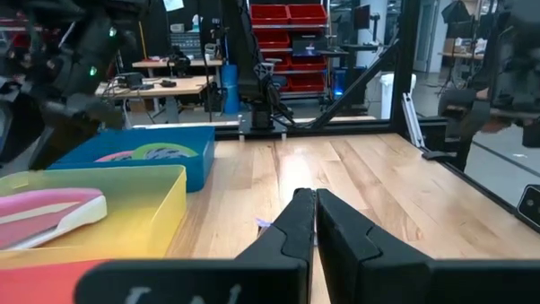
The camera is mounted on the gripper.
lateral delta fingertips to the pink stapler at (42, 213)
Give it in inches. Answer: left by 12.5 inches
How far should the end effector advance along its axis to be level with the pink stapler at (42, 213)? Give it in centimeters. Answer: 21.3 centimeters
